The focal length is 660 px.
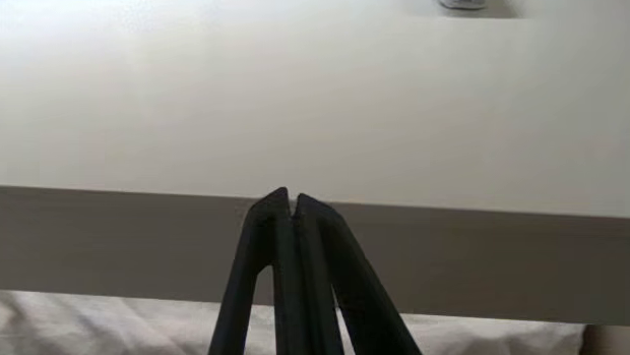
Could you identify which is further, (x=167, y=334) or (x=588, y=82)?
(x=167, y=334)

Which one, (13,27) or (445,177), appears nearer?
(445,177)

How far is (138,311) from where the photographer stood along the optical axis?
71.2cm

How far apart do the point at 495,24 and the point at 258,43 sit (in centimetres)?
20.5

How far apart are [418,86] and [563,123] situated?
0.334 ft

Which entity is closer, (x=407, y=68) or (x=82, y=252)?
(x=82, y=252)

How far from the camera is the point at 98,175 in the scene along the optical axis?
39.6 centimetres

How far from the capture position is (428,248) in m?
0.41

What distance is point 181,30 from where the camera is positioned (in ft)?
1.84

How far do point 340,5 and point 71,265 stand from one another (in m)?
0.34

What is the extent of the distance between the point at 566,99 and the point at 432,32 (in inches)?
5.19

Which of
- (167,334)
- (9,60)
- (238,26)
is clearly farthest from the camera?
(167,334)

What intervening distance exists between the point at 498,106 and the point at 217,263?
8.96 inches

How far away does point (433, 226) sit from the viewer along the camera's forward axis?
15.79 inches

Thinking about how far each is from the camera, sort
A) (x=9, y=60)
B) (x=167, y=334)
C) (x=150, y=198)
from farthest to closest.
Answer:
(x=167, y=334) → (x=9, y=60) → (x=150, y=198)

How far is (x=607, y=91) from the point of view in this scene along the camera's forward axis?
517mm

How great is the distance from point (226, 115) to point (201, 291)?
0.12 m

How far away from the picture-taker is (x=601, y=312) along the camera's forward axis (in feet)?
1.48

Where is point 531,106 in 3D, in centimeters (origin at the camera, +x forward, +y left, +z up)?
(49.3, -15.0, 4.8)

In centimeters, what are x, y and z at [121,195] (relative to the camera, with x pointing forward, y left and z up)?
(38.7, 11.6, -1.1)

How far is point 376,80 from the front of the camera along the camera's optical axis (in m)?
0.51

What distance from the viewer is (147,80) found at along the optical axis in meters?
0.49

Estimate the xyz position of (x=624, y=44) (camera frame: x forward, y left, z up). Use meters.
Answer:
(0.581, -0.248, 0.106)
